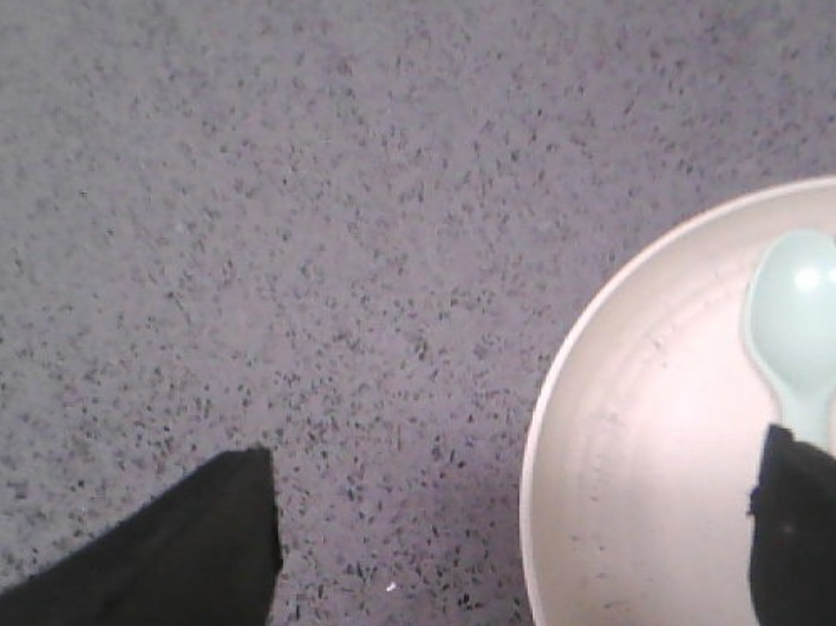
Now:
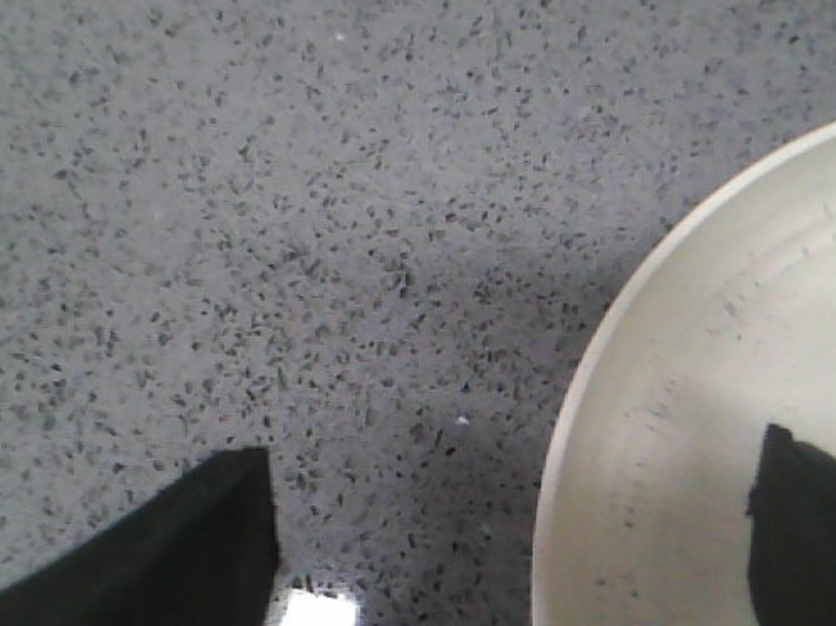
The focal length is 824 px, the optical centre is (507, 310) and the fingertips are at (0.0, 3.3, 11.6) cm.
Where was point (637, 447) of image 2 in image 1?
[596, 443]
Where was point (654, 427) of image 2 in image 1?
[607, 429]
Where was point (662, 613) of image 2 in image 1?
[623, 561]
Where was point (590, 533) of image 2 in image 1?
[564, 503]
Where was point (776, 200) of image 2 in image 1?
[678, 264]
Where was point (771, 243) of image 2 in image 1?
[680, 298]
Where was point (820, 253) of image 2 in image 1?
[716, 303]
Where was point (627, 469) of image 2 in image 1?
[590, 459]
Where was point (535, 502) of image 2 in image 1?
[521, 484]
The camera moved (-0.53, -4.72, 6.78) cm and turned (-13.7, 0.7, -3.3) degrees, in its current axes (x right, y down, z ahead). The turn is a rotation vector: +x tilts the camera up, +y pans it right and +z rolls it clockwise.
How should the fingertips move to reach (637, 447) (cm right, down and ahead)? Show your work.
Same point in image 1: (596, 443)
Lens distortion: small
Corrected for the turn = (596, 443) rotated by (13.7, -0.7, 3.3) degrees = (583, 249)
Disparity in y = 249 - 447 = -198 px
Pixels from centre = 249 - 310 = -61 px
Depth = (focal length · move down - pixels from centre · move ahead) / disparity = (824 · (-4.72) - (-61) · 6.78) / (-198) = (-3889.28 - (-413.58)) / (-198) = -3475.7 / (-198) = 17.6 cm
Right of the camera = (x - centre x) · depth / focal length = (637 - 507) · 17.6 / 824 = 2.8 cm
Down from the camera = (y - centre y) · depth / focal length = (447 - 310) · 17.6 / 824 = 2.9 cm
Offset = (right, down, depth) - fingertips = (2.8, 2.9, 17.6) - (0.0, 3.3, 11.6) = (2.8, -0.4, 6.0) cm
Between the fingers? no
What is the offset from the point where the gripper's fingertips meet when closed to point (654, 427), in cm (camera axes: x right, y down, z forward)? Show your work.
Same point in image 1: (607, 429)
Lens distortion: small
Corrected for the turn = (607, 429) rotated by (13.7, -0.7, 3.3) degrees = (595, 236)
Disparity in y = 236 - 427 = -191 px
Pixels from centre = 236 - 310 = -74 px
Depth = (focal length · move down - pixels from centre · move ahead) / disparity = (824 · (-4.72) - (-74) · 6.78) / (-191) = (-3889.28 - (-501.72)) / (-191) = -3387.56 / (-191) = 17.7 cm
Right of the camera = (x - centre x) · depth / focal length = (654 - 507) · 17.7 / 824 = 3.2 cm
Down from the camera = (y - centre y) · depth / focal length = (427 - 310) · 17.7 / 824 = 2.5 cm
Offset = (right, down, depth) - fingertips = (3.2, 2.5, 17.7) - (0.0, 3.3, 11.6) = (3.2, -0.8, 6.1) cm
Between the fingers? no
